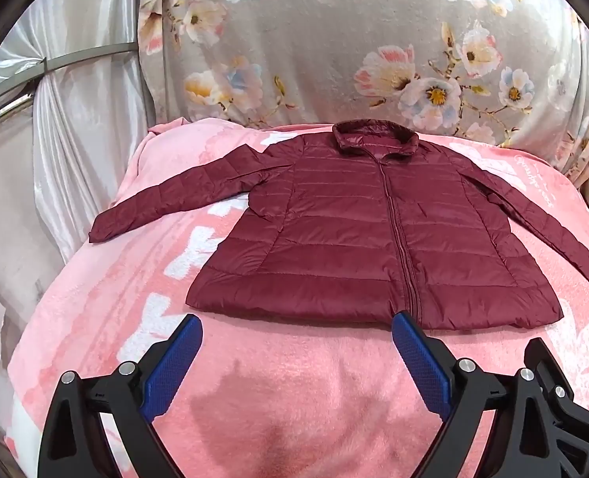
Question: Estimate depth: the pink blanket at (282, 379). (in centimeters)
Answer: approximately 21.4 centimeters

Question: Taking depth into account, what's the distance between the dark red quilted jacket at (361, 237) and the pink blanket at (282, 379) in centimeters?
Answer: approximately 21.8 centimeters

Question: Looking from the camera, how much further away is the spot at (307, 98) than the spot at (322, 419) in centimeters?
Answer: approximately 46.8 centimeters

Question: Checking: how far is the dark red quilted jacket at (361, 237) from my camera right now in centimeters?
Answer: approximately 34.1 centimeters

